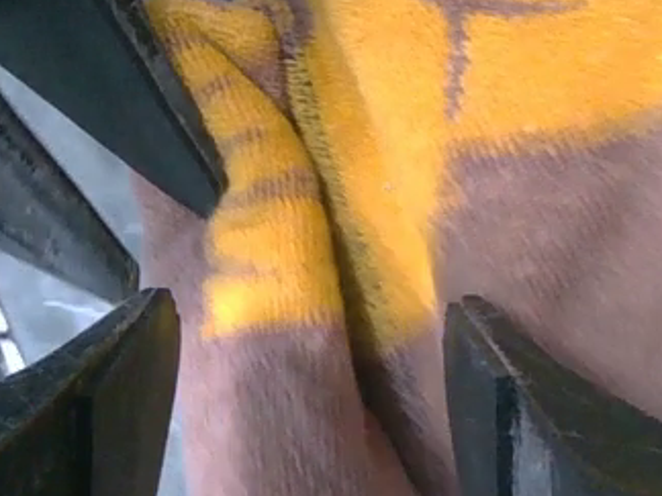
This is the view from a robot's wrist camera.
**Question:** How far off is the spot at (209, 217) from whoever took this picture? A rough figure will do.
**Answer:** 18 cm

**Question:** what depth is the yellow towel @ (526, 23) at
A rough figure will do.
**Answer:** 14 cm

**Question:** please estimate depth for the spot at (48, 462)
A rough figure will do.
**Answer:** 8 cm

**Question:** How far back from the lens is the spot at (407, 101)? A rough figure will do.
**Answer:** 15 cm

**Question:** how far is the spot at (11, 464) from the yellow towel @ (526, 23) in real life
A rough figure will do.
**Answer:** 10 cm

